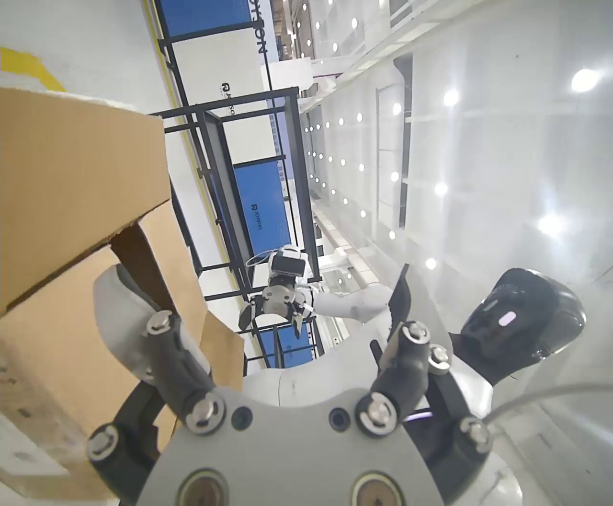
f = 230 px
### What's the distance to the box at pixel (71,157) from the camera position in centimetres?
I'd estimate 16 centimetres.

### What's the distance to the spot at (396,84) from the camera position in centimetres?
I'd estimate 488 centimetres.

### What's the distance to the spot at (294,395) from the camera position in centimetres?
I'd estimate 55 centimetres.

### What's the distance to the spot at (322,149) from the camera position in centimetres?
I'd estimate 720 centimetres.

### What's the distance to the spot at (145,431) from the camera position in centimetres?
I'd estimate 7 centimetres.

